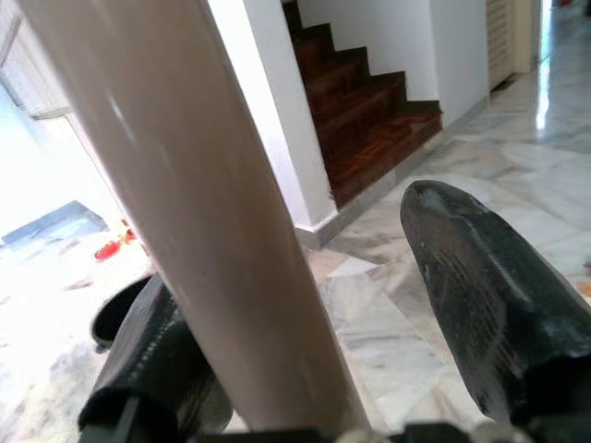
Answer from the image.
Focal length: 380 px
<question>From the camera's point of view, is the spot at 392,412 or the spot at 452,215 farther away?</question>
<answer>The spot at 392,412</answer>
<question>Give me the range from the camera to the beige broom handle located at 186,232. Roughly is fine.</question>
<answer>Around 0.06 m</answer>
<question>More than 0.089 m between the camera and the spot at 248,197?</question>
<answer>No</answer>
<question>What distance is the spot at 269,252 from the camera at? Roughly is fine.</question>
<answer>Around 0.07 m</answer>
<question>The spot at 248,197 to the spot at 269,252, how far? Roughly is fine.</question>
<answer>Around 0.01 m</answer>
